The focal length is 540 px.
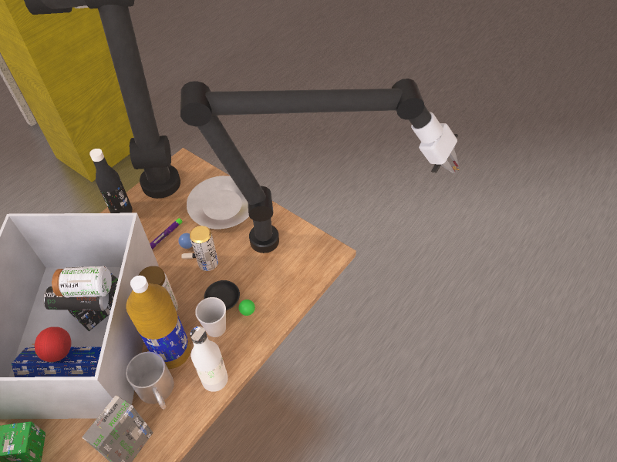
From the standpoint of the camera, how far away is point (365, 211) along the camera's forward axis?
2.477 meters

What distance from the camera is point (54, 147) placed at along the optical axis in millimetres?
2593

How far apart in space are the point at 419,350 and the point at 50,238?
1362 mm

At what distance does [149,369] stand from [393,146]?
184.5cm

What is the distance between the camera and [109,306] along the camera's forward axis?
4.319 ft

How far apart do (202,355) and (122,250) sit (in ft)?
1.380

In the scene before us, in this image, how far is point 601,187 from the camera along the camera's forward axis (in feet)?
8.391

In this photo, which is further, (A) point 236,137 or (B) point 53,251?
(A) point 236,137

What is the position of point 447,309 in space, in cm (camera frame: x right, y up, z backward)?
(55.8, -31.7, -216.9)

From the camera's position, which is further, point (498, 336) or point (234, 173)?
point (498, 336)

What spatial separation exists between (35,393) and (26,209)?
65.91 inches

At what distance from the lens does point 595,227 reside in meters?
2.415

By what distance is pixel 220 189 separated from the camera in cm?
157.8

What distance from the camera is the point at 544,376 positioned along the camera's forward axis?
2001 mm

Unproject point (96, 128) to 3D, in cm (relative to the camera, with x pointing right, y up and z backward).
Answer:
(-96.0, 46.5, -244.6)

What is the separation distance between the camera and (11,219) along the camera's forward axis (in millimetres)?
1254

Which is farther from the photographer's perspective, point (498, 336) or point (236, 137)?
point (236, 137)
